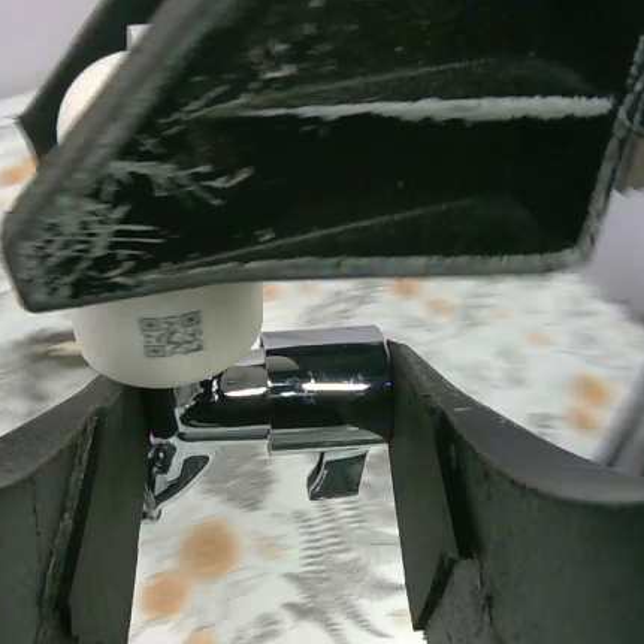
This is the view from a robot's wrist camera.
Query: If arms enter from the left and right edges of the photo and the nearer arm always does the grasp, should the left arm take the white plastic cylinder at (177, 338)?
Result: Yes
Query: If the small chrome faucet at (313, 390) and the white plastic cylinder at (177, 338) were both pushed rightward across the camera's view, which of the small chrome faucet at (313, 390) or the white plastic cylinder at (177, 338) would be in the lead?
Result: The small chrome faucet
